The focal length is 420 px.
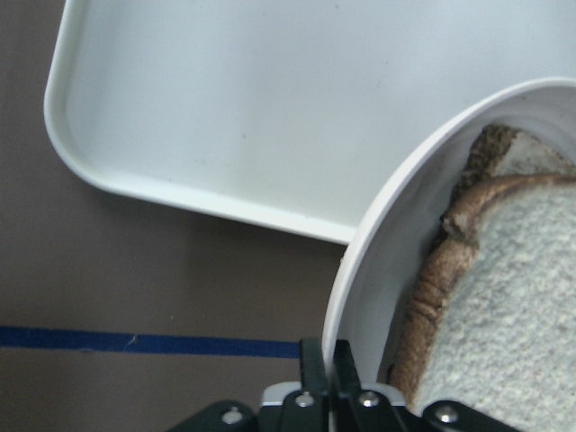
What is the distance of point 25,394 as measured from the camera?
19.8cm

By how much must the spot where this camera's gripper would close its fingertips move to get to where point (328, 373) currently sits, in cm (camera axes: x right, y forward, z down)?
(0.0, -2.3, -0.6)

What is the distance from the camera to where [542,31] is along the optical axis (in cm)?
28.0

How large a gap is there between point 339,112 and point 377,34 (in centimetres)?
4.9

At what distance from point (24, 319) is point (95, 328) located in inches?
1.22

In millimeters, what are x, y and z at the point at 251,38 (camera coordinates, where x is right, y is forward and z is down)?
(-20, 210, -90)

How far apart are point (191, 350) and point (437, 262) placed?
0.138m

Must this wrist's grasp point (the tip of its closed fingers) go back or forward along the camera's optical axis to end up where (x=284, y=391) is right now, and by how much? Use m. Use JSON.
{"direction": "back", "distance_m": 0.038}

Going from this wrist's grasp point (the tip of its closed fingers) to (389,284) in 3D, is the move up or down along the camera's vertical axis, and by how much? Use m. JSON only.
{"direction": "up", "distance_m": 0.029}

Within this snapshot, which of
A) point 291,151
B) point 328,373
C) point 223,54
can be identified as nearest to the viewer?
point 328,373

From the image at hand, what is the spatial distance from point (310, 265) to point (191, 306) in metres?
0.071

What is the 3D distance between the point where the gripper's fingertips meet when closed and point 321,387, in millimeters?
38

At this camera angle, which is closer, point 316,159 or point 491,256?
point 491,256

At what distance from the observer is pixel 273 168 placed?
0.738 feet

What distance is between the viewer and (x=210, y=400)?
235mm

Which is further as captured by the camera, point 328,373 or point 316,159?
point 316,159

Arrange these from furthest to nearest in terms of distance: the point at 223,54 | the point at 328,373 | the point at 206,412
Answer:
the point at 223,54, the point at 328,373, the point at 206,412

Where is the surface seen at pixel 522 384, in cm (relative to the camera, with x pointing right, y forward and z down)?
(9.7, 17.3, 7.0)

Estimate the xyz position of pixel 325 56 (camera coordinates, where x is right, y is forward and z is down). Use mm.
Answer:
(19, 226, -87)

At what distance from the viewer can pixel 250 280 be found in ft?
0.762

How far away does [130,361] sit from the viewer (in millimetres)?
214

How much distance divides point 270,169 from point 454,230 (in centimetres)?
10.0

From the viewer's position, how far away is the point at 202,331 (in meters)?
0.226

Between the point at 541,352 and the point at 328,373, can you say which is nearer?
the point at 328,373

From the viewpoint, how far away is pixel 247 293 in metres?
0.233

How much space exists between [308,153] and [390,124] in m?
0.056

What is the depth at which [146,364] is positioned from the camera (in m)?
0.218
